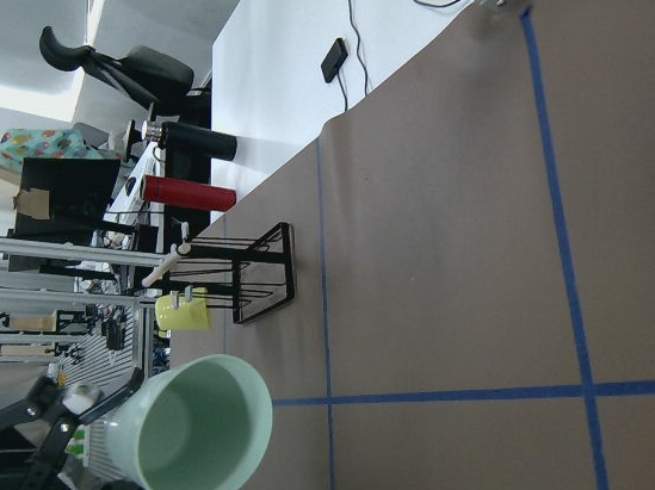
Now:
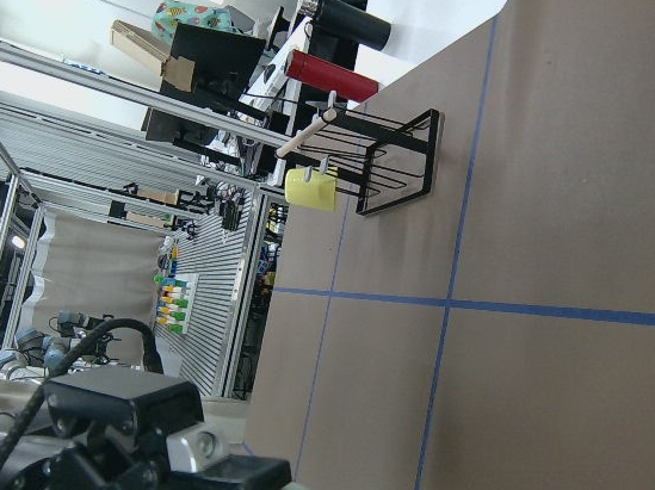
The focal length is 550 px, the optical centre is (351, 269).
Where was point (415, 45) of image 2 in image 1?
[262, 155]
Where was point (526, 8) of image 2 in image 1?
[340, 133]
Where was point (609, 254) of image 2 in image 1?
[442, 342]
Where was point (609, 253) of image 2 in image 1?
[442, 341]
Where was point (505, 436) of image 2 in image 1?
out of view
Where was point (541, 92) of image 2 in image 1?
[365, 204]
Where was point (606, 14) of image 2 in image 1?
[399, 138]
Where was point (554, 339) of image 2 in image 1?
[418, 422]
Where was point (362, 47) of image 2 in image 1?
[214, 160]
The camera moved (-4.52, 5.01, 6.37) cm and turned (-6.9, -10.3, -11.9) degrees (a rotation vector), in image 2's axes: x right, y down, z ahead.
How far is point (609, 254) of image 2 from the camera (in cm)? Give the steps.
Same point in image 1: (442, 342)
Lens distortion: small
Without the rotation = (442, 342) rotated by (6.9, 10.3, 11.9) degrees = (535, 306)
Parallax in x = 535 - 609 = -74 px
Pixels from centre = 535 - 351 = 184 px
Depth = (focal length · move right - pixels from centre · move ahead) / parallax = (550 · (-4.52) - 184 · 6.37) / (-74) = (-2486 - 1172.08) / (-74) = -3658.08 / (-74) = 49.4 cm
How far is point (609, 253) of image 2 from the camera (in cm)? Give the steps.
Same point in image 1: (442, 341)
Lens distortion: small
Without the rotation = (442, 341) rotated by (6.9, 10.3, 11.9) degrees = (535, 305)
Parallax in x = 535 - 609 = -74 px
Pixels from centre = 535 - 351 = 184 px
Depth = (focal length · move right - pixels from centre · move ahead) / parallax = (550 · (-4.52) - 184 · 6.37) / (-74) = (-2486 - 1172.08) / (-74) = -3658.08 / (-74) = 49.4 cm
